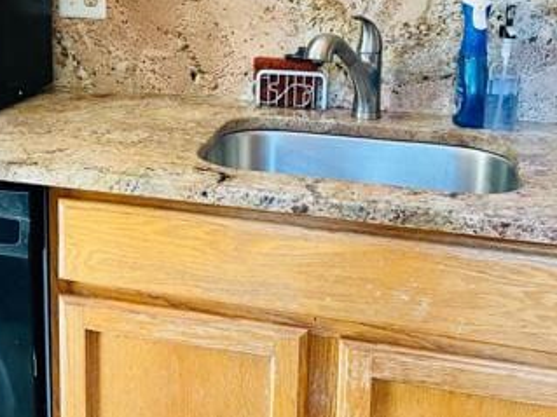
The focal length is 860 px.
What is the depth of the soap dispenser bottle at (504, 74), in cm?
166.3
